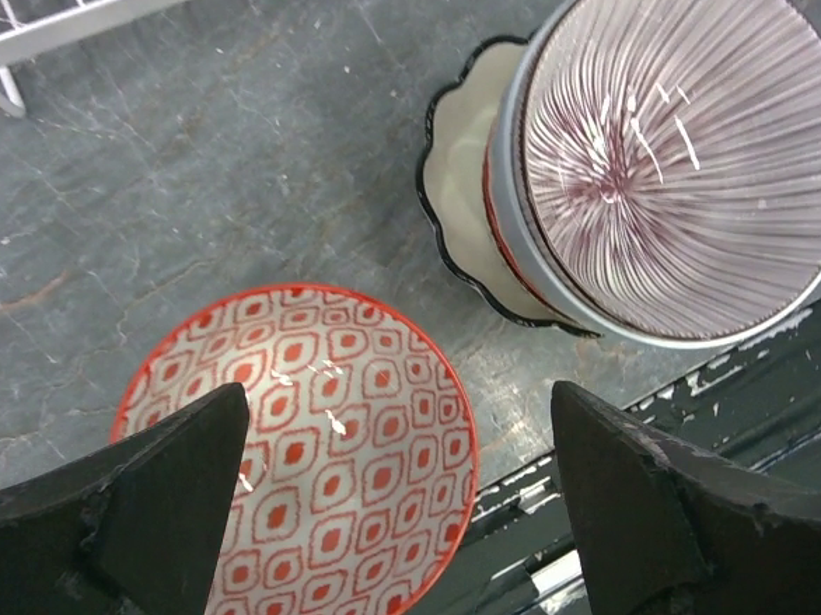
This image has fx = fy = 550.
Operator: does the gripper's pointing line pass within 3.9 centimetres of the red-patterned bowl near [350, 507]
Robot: no
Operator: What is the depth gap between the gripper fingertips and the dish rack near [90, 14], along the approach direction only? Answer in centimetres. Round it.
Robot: 14 centimetres
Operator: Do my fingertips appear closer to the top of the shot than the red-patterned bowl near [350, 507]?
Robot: yes
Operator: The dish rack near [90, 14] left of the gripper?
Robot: yes
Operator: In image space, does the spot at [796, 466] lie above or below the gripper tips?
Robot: below
